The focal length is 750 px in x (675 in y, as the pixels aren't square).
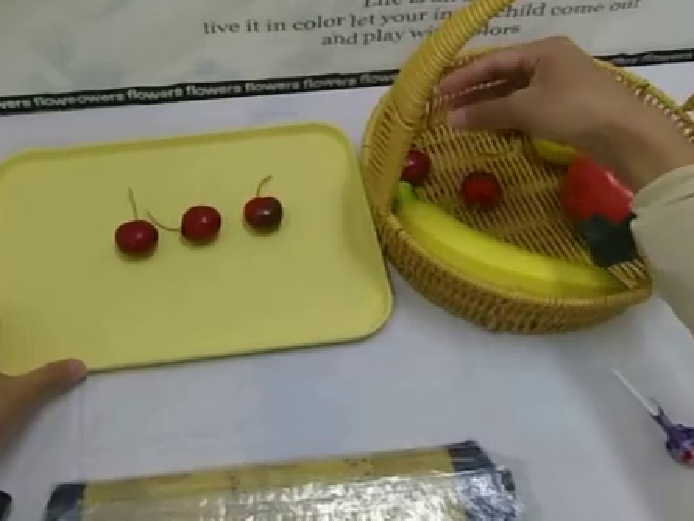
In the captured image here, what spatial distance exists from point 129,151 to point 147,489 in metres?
0.292

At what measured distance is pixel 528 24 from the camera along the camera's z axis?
0.670 meters

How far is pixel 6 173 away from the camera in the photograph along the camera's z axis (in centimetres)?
59.0

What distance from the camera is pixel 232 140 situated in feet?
2.019

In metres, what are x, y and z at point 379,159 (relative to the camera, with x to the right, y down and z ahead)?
(0.021, -0.073, 0.483)

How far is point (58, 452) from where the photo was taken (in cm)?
50.1

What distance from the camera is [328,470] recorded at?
1.583 ft

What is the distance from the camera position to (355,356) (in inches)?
21.39

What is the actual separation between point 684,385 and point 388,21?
389 mm

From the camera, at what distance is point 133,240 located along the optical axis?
56.8 centimetres

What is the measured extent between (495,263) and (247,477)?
227mm

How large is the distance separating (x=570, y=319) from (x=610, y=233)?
2.79 inches

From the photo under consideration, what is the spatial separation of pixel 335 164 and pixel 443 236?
12.3 centimetres

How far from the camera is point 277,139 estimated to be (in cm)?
61.7

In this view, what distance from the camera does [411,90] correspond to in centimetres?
41.2

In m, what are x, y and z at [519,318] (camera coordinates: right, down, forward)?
(0.116, 0.042, 0.528)

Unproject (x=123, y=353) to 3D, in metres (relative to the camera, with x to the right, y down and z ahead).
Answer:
(-0.159, 0.072, 0.531)

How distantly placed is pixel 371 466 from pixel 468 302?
0.135m
